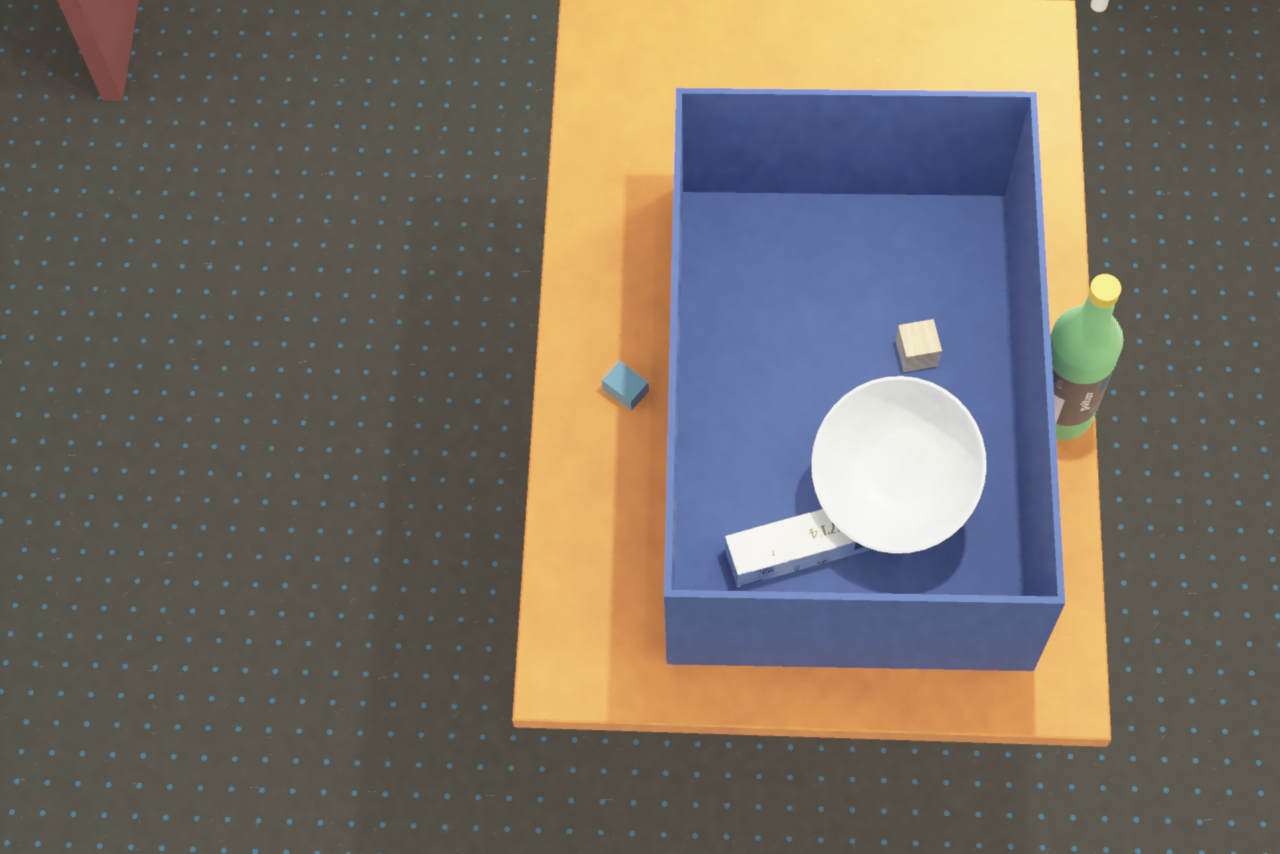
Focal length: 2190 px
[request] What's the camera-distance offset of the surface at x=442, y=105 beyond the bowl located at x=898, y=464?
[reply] approx. 4.4 ft
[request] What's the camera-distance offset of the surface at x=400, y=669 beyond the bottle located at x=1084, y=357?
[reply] approx. 3.4 ft
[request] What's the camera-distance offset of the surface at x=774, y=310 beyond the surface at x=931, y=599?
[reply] approx. 1.2 ft
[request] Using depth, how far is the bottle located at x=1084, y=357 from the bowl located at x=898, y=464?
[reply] approx. 0.8 ft
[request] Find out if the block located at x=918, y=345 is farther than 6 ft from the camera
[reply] yes
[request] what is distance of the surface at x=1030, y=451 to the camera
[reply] approx. 7.8 ft
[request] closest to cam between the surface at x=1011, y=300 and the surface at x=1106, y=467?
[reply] the surface at x=1011, y=300
